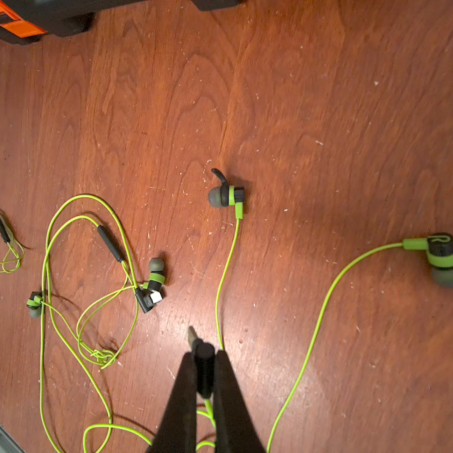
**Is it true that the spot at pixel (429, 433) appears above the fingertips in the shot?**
no

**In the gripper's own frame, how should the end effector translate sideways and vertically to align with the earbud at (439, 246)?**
right by 10.9 centimeters, up by 2.5 centimeters

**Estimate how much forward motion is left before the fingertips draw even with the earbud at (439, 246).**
approximately 4.1 centimeters

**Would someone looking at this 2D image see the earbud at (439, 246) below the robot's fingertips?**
no

